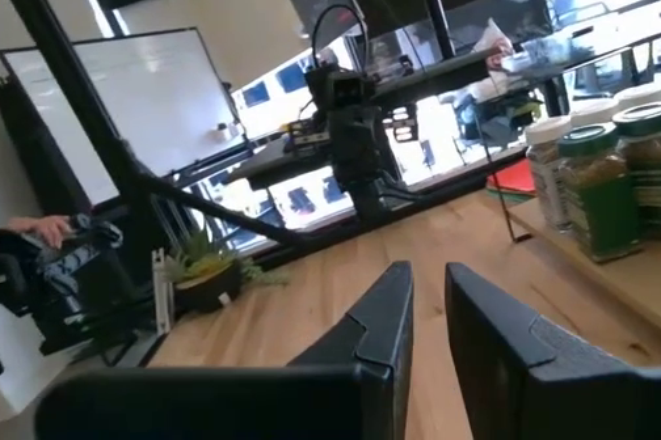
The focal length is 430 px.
In a right-to-left scan of the image, is the jar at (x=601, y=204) met after or before the midpoint?
A. before
B. after

A.

Suppose two copies of the jar slid sideways at the same speed in opposite directions. Which way, right or left, is the one that exits the photo last going?
A. left
B. right

A.

